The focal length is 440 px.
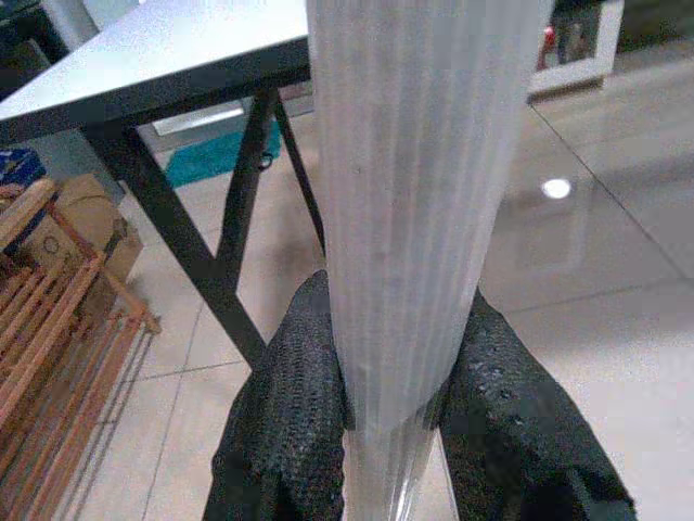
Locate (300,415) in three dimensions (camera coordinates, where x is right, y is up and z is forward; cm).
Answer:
(-0.6, -2.1, 5.9)

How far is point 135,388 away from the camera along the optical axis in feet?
3.535

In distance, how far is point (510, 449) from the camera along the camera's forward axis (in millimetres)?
57

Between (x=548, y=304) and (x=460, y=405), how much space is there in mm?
963

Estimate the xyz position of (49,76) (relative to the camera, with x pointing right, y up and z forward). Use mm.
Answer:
(-301, 183, 440)

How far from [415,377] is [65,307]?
107.0 cm

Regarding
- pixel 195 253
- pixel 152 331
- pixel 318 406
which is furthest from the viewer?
pixel 152 331

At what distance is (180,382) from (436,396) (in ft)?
3.584

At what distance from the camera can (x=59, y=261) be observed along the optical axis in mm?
1109

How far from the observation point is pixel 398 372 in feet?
0.215

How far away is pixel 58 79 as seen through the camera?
0.422m

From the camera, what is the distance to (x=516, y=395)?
2.38 inches

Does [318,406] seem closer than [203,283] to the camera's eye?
Yes

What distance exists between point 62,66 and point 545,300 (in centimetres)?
91.9

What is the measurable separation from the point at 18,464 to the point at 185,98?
0.994 m

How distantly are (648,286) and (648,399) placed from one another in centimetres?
25.9

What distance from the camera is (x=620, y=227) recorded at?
40.62 inches

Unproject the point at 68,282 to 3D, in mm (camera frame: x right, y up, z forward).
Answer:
(-682, -56, 1065)

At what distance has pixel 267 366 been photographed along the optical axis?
0.066 m

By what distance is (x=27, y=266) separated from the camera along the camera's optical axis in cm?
105.8

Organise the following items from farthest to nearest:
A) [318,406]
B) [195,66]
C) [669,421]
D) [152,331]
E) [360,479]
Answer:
[152,331] → [669,421] → [195,66] → [360,479] → [318,406]

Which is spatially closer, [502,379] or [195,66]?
[502,379]

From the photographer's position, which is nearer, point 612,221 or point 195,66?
point 195,66
